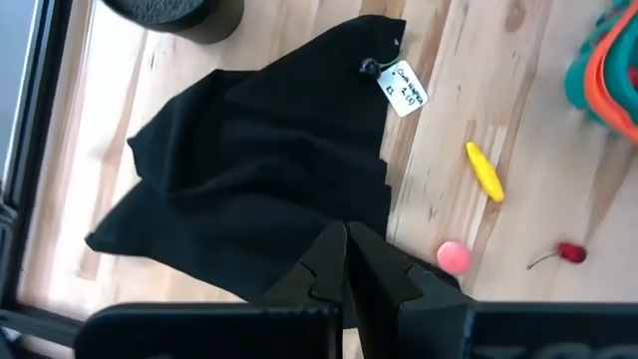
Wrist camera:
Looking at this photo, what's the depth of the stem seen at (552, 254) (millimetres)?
roughly 329 millimetres
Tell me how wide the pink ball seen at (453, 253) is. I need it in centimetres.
roughly 3.3 centimetres
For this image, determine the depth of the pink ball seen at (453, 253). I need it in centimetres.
roughly 32.4 centimetres
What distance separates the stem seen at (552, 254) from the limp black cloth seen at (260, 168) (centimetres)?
roughly 31.1 centimetres
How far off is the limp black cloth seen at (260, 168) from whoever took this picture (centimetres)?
roughly 31.9 centimetres
